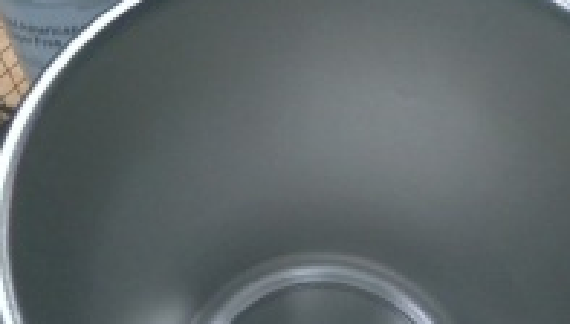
What's the 3D distance pixel (548, 206) to pixel (169, 270) (centimeters)? Leave out the unit.
=> 5.8
Range to pixel (44, 33) (centimeters)? Leave out the unit.
=> 26.9
Based on this photo, what's the distance between pixel (360, 82) and pixel (351, 273) (centimeters)? Leave out the unit.
=> 3.9
Taking 3.5 cm as the threshold, is pixel (85, 189) beyond it from the camera?
=> yes
